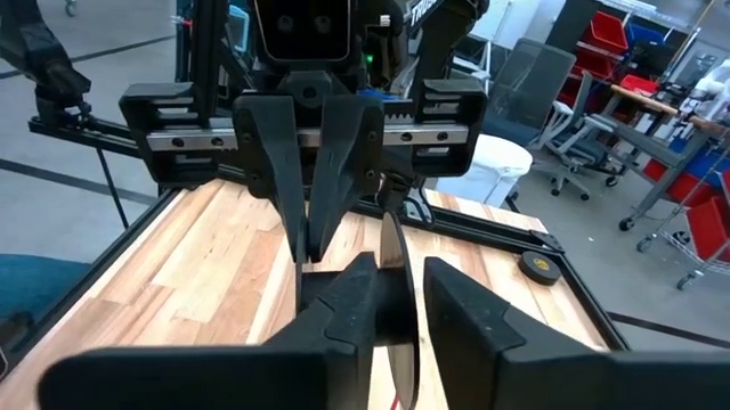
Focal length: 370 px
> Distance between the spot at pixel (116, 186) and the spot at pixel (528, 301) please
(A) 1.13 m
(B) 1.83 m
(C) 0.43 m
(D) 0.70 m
(B) 1.83 m
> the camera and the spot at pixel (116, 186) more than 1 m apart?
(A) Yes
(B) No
(A) Yes
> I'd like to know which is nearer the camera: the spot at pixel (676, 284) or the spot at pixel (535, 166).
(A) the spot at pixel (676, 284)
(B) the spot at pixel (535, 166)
(A) the spot at pixel (676, 284)
